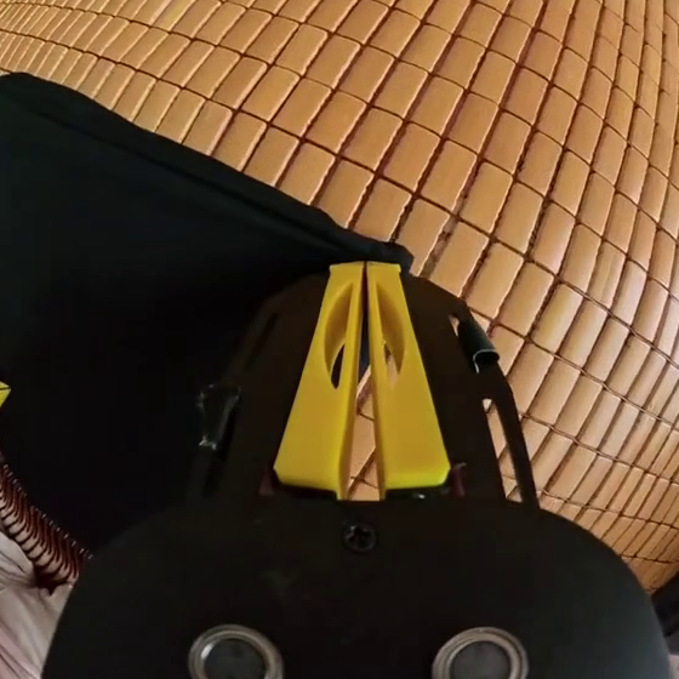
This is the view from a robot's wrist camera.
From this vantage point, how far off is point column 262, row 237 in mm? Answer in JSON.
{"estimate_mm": 164}
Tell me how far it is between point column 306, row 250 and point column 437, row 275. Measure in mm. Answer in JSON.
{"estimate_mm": 78}
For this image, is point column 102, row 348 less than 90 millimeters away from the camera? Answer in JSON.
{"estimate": false}
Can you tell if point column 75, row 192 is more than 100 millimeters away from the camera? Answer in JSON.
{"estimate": true}
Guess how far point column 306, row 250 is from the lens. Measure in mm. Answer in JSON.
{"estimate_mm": 166}
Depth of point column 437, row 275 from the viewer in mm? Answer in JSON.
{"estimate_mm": 188}
